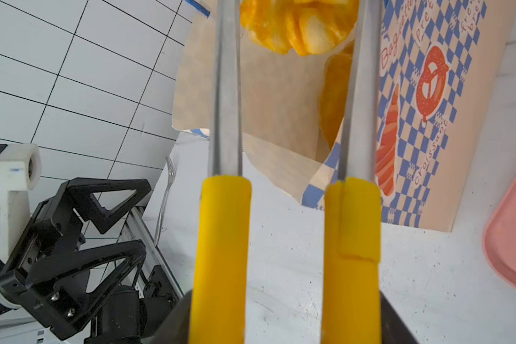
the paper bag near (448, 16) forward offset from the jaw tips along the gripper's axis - 0.191 metres.
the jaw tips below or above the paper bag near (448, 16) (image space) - Below.
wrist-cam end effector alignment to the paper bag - 0.126 metres to the right / 0.053 metres up.
